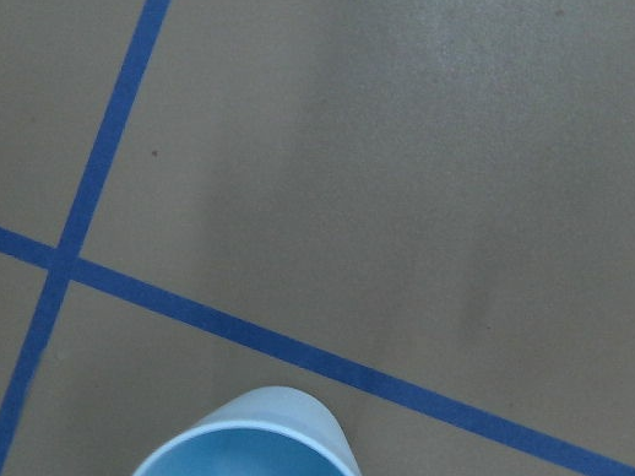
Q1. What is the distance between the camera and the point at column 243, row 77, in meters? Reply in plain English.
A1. The point at column 243, row 77 has a depth from the camera of 0.233 meters.

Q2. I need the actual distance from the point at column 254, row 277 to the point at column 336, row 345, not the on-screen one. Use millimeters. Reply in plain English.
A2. The point at column 336, row 345 lies at a distance from the point at column 254, row 277 of about 44 millimeters.

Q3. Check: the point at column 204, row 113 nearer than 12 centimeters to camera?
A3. no

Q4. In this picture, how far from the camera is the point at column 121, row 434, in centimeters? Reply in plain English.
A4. The estimated depth of the point at column 121, row 434 from the camera is 23.3 centimeters.

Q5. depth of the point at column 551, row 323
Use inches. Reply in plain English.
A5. The distance between the lens and the point at column 551, row 323 is 8.9 inches.

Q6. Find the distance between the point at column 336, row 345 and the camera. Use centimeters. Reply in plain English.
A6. Seen from the camera, the point at column 336, row 345 lies at a depth of 23.0 centimeters.

